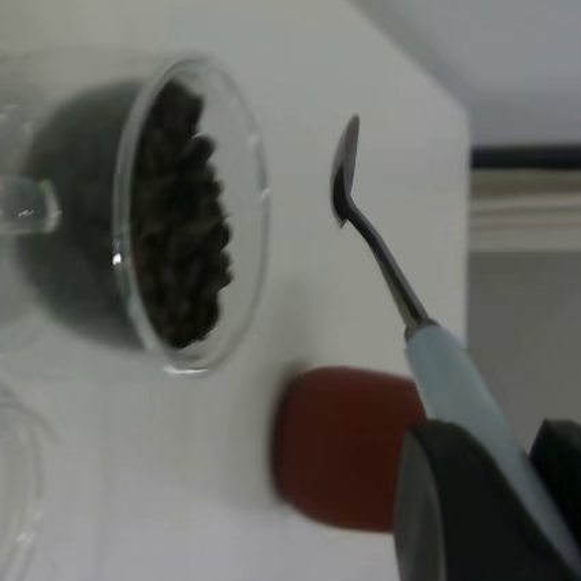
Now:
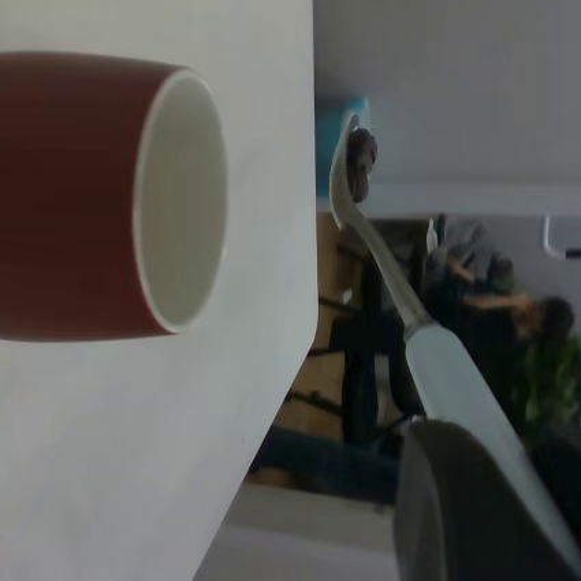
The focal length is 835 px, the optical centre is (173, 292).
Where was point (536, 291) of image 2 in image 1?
out of view
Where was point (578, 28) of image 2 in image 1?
out of view
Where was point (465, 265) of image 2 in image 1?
out of view
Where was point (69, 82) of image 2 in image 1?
[389, 391]
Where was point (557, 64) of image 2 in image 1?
out of view
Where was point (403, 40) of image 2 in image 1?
[523, 399]
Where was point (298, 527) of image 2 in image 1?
out of view
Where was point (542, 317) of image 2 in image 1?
out of view
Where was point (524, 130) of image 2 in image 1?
out of view
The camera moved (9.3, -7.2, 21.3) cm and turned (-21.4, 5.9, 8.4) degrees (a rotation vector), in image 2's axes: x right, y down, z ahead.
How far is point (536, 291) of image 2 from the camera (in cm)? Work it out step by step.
Same point in image 1: out of view, so can't triangulate
Depth ≈ 384.1 cm
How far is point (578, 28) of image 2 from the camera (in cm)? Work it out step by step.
Same point in image 1: out of view, so can't triangulate
Depth ≈ 116.6 cm
